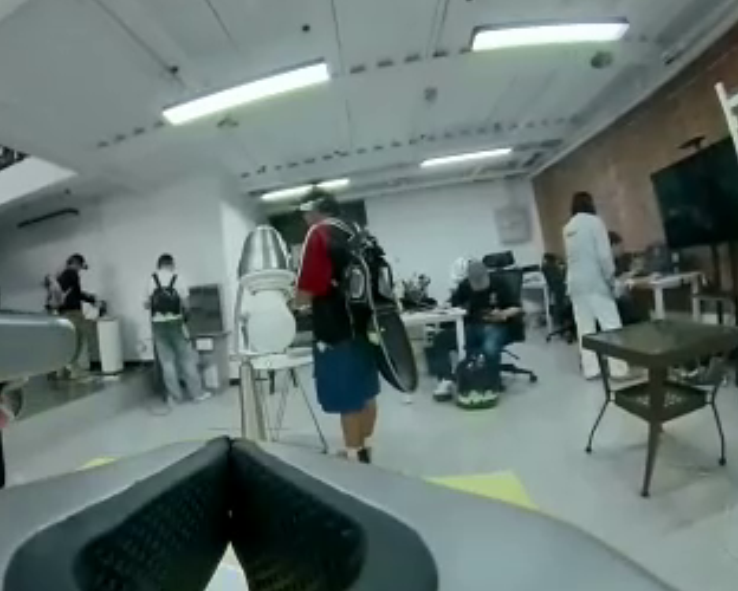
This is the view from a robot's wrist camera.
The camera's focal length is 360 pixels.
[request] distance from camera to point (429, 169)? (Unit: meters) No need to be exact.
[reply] 5.41 m
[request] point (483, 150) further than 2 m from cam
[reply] yes
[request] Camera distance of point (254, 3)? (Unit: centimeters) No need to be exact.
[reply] 178 cm
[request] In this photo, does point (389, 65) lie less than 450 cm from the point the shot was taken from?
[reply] yes
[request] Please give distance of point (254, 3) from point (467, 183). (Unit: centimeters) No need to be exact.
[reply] 458 cm
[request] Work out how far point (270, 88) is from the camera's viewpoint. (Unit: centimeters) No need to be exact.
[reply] 217 cm
